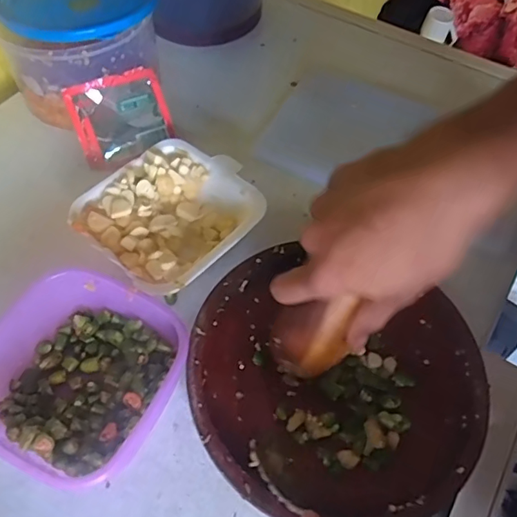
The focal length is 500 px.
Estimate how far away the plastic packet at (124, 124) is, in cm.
46.9
